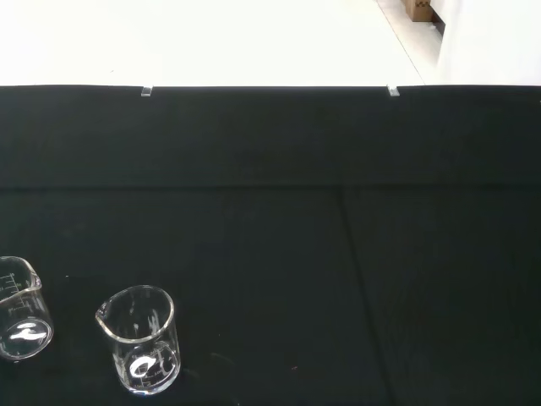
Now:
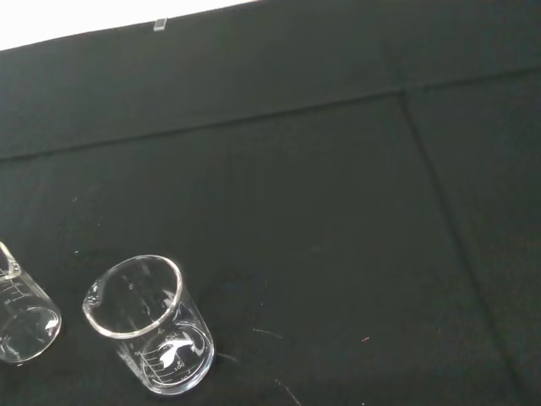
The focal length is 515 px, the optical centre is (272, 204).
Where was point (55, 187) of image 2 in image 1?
[49, 219]
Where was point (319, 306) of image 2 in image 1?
[262, 341]
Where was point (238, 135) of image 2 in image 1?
[209, 200]
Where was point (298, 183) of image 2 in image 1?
[254, 246]
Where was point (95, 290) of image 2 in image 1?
[104, 307]
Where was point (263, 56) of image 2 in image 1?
[233, 137]
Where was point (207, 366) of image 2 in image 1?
[174, 376]
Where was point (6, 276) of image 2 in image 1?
[27, 288]
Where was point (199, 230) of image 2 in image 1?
[173, 272]
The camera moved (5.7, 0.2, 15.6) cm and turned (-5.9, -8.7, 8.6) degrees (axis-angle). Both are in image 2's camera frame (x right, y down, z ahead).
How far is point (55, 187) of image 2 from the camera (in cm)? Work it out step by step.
Same point in image 1: (49, 219)
Lens distortion: small
With the camera's turn undone = (49, 219) rotated by (5.9, 8.7, -8.6) degrees = (137, 192)
Parallax in x = 137 − 55 = 82 px
Pixels from centre = 137 − 272 = -135 px
Depth = (focal length × move right − pixels from centre × move ahead) / parallax = (515 × 5.7 − (-135) × 15.6) / 82 = (2935.5 − (-2106)) / 82 = 5041.5 / 82 = 61.5 cm
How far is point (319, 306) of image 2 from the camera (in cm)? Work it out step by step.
Same point in image 1: (262, 341)
Lens distortion: small
With the camera's turn undone = (262, 341) rotated by (5.9, 8.7, -8.6) degrees = (356, 281)
Parallax in x = 356 − 319 = 37 px
Pixels from centre = 356 − 272 = 84 px
Depth = (focal length × move right − pixels from centre × move ahead) / parallax = (515 × 5.7 − 84 × 15.6) / 37 = (2935.5 − 1310.4) / 37 = 1625.1 / 37 = 43.9 cm
